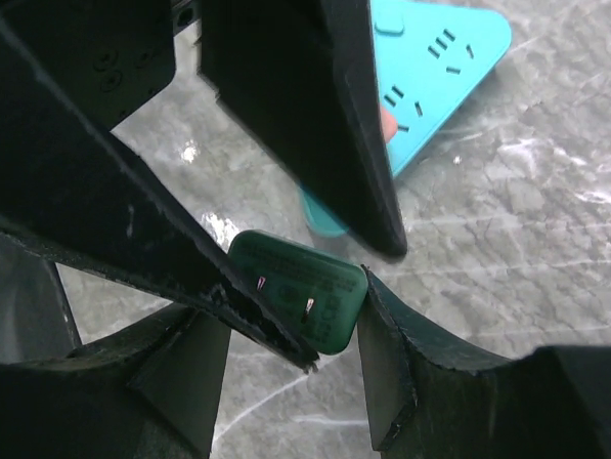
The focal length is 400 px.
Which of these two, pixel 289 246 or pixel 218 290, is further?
pixel 289 246

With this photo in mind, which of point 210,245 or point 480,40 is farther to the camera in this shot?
point 480,40

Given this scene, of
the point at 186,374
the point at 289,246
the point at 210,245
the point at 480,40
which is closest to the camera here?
the point at 210,245

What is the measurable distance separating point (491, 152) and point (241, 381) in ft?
0.645

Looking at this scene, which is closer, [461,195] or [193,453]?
[193,453]

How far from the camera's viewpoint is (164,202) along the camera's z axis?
0.199 ft

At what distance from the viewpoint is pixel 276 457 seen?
0.728 ft

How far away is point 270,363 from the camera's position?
0.757ft

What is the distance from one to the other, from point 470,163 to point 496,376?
0.700ft

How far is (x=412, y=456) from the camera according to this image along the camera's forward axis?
7.1 cm

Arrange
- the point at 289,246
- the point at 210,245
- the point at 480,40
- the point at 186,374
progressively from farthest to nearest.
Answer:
1. the point at 480,40
2. the point at 289,246
3. the point at 186,374
4. the point at 210,245

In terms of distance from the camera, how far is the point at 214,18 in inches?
3.39

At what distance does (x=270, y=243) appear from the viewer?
0.115 meters

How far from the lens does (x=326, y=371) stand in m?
0.225

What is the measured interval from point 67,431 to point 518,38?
28.6 centimetres

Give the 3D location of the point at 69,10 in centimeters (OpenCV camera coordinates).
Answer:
(-4.2, -3.8, 7.0)

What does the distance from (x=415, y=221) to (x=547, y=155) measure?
0.084 m

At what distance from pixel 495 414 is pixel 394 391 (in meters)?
0.035

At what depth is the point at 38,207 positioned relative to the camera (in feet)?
0.157

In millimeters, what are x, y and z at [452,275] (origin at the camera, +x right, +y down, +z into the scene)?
(82, 25, 224)

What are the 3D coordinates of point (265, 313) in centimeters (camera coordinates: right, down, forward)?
(-0.8, 1.7, 8.4)

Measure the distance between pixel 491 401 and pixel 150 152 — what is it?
0.263 meters

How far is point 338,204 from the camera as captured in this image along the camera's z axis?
109mm
